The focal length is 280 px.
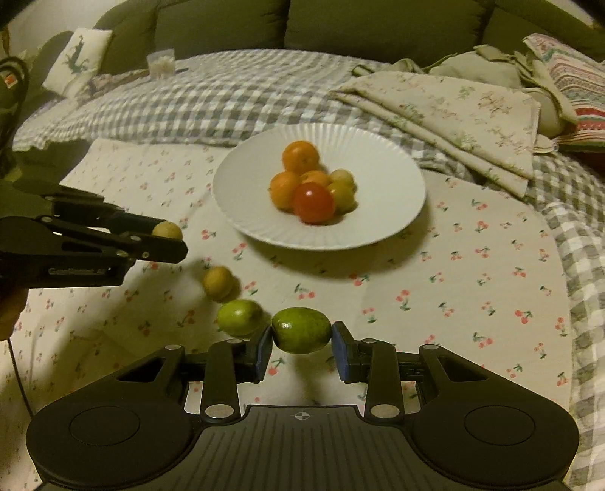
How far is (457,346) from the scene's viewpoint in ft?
0.616

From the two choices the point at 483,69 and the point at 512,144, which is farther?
the point at 483,69

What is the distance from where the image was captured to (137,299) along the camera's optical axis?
0.227 metres

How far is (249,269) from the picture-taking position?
246 mm

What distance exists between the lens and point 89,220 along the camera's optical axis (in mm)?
169

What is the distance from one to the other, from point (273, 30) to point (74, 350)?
0.936 meters

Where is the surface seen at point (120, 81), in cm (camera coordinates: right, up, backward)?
(-66.3, 65.5, -70.5)

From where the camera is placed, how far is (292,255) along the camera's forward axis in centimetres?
25.4

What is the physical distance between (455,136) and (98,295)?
0.452 meters

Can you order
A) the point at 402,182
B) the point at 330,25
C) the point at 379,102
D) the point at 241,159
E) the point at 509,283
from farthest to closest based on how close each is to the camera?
the point at 330,25 → the point at 379,102 → the point at 241,159 → the point at 402,182 → the point at 509,283

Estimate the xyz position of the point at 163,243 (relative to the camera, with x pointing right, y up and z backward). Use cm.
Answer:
(-9.1, 1.2, -16.9)

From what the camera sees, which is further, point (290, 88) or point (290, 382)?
point (290, 88)

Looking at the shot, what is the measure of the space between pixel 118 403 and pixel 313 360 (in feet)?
0.508

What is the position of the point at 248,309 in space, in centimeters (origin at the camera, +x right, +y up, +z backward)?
(-3.9, -3.4, -19.5)

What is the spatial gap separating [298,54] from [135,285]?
0.701 metres

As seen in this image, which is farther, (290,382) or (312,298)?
(312,298)

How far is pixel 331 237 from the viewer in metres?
0.225

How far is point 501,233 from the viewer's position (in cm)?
24.1

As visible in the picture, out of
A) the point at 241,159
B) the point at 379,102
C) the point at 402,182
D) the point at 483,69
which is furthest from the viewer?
the point at 483,69

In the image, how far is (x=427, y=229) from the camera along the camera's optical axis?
26.5 cm

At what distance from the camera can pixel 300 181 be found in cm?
26.0

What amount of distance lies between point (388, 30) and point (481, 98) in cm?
40.3

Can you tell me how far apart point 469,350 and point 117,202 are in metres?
0.436
